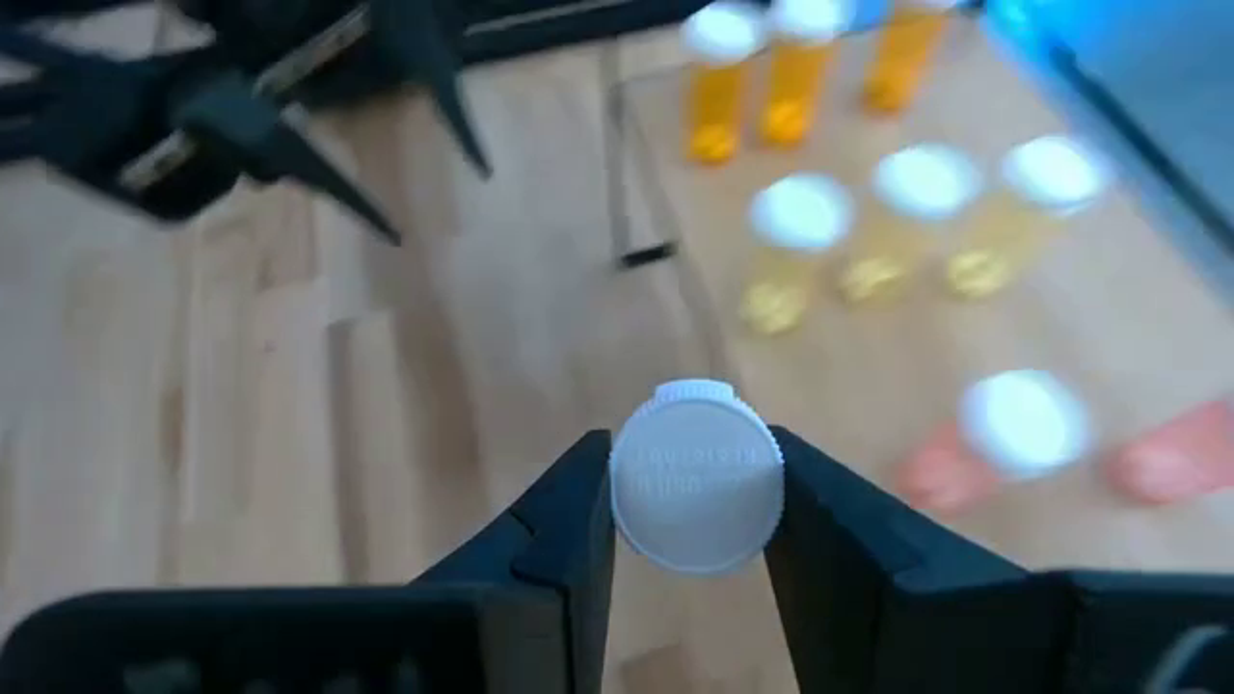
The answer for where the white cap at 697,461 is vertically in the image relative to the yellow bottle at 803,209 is down.
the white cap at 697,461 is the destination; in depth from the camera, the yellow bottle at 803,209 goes closer
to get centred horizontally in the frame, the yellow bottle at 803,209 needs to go left.
